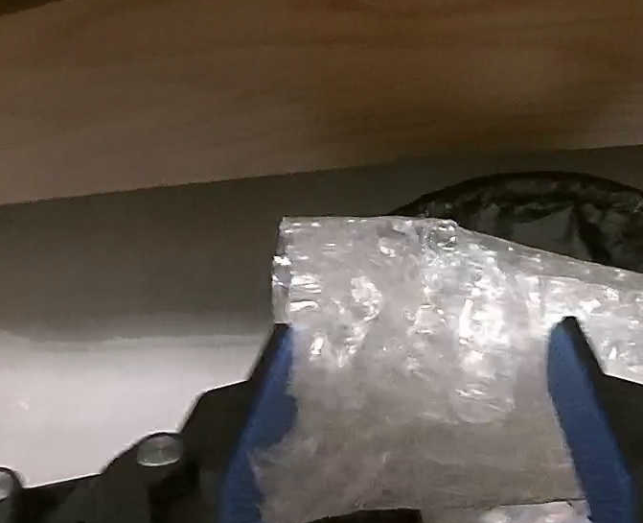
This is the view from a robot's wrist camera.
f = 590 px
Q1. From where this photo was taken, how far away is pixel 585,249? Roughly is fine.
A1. The distance from the camera to pixel 585,249 is 32 centimetres.

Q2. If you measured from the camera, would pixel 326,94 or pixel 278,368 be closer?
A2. Between pixel 326,94 and pixel 278,368, the one that comes first in depth is pixel 278,368.

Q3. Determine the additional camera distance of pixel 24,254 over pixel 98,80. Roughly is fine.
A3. From the camera, pixel 24,254 is more distant than pixel 98,80 by 41 centimetres.

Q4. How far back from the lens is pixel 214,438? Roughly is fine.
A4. Pixel 214,438 sits 9 centimetres from the camera.

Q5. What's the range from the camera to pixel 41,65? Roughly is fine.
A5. The range from the camera to pixel 41,65 is 19 centimetres.

